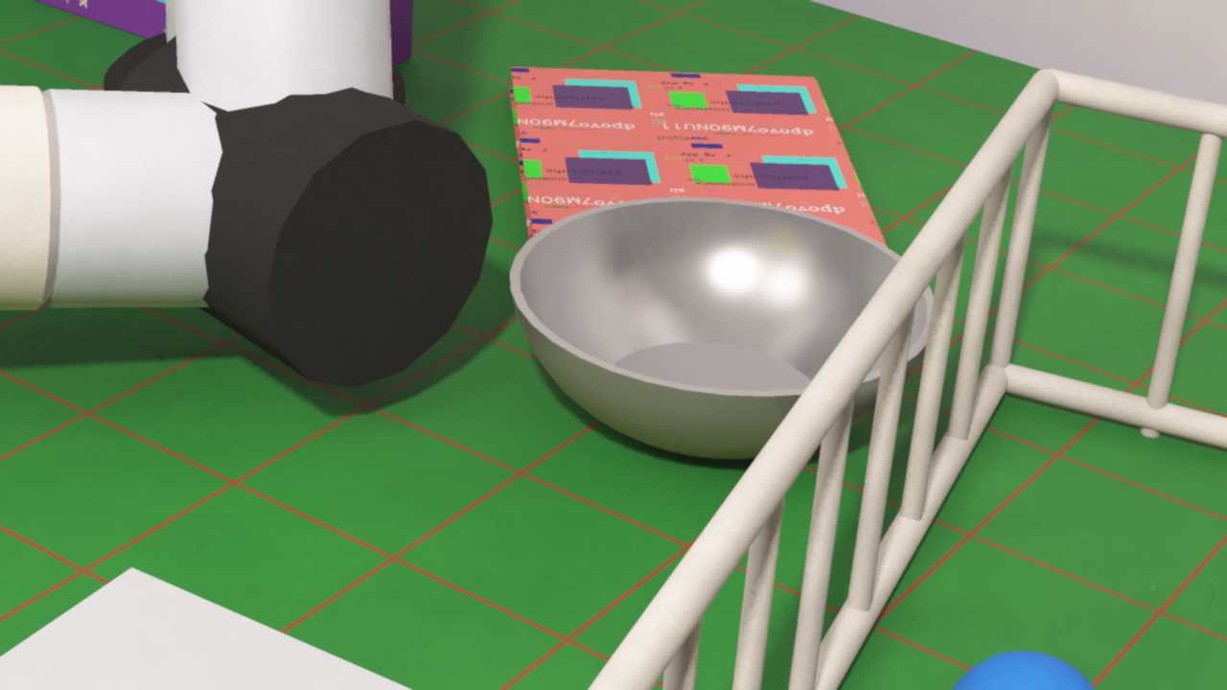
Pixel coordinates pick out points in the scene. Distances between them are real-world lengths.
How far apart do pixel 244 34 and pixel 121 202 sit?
0.196 feet

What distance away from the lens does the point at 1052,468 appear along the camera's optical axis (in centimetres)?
70.9

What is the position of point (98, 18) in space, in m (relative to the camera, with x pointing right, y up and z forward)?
(-0.209, 0.133, 0.964)

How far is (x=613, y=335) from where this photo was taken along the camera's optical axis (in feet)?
2.438

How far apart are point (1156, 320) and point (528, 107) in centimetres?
24.9

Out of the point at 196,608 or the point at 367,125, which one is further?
the point at 367,125

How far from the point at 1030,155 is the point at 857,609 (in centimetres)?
16.5

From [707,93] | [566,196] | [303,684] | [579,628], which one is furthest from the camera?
[707,93]

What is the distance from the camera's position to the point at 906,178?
0.887m

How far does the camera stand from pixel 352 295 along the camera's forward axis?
0.665 meters

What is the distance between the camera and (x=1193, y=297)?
817mm

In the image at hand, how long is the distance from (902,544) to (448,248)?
0.511 feet

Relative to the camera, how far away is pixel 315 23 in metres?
0.665

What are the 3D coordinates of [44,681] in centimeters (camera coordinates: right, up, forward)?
(-13.0, -7.7, 54.4)

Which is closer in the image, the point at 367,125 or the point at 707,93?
the point at 367,125

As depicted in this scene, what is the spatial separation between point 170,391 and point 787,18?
40.9 cm

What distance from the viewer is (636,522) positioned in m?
0.666

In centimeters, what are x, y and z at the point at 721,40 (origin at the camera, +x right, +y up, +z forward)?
(4.5, 12.8, 99.8)

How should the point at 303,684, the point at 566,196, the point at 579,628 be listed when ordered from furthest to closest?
1. the point at 566,196
2. the point at 579,628
3. the point at 303,684

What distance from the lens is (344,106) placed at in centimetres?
65.9

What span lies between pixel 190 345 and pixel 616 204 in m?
0.141

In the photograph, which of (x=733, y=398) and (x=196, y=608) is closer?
(x=196, y=608)

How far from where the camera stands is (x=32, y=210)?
63.8 centimetres
